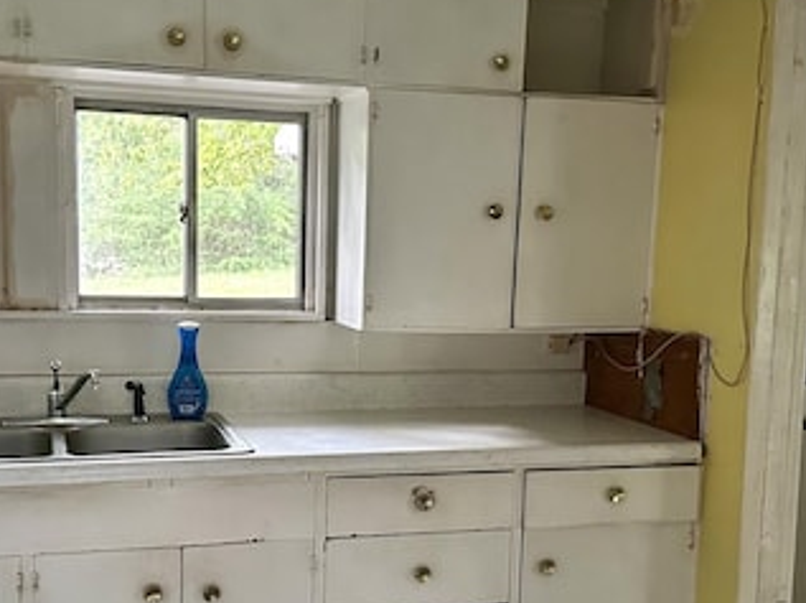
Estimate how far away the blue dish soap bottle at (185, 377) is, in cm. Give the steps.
Edges: (187, 321), (187, 420)
Real span ~ 25.2 cm
Span in pixels = 420 - 321 = 99 px
Focal length ~ 1160 px
Depth = focal length * real span / span in pixels = 1160 * 25.2 / 99 = 295.3 cm
